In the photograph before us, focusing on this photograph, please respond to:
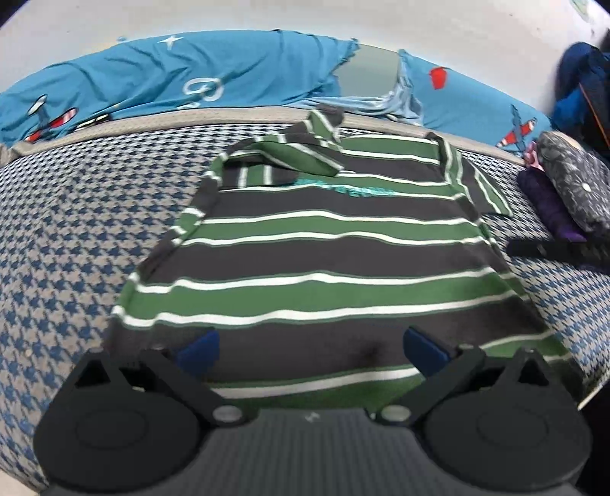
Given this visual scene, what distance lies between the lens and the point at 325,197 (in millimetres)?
302

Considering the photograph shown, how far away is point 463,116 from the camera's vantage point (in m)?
0.520

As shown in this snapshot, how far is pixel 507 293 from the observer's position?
23.4cm

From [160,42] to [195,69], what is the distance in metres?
0.101

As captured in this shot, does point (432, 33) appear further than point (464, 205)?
Yes

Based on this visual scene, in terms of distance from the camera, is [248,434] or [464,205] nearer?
[248,434]

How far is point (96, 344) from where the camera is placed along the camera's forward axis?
15.5cm

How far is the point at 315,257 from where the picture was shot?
0.237 meters

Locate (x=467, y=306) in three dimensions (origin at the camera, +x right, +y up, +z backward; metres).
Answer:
(0.138, -0.038, -0.223)

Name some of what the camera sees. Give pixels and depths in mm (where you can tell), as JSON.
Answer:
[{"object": "blue blanket", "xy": [160, 76], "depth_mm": 372}, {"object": "grey pillow", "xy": [575, 187]}, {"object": "houndstooth bed cover", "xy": [69, 244], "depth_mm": 213}]

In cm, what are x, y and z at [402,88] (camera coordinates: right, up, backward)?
(17.9, 34.4, -46.4)

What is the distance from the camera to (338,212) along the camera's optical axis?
28.8 centimetres

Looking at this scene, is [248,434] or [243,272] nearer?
[248,434]

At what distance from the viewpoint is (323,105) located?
0.366 m

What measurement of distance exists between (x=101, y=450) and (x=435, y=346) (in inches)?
4.54

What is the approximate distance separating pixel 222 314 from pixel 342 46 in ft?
1.682

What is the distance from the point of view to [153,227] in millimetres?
250

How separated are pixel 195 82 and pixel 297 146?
0.283 meters
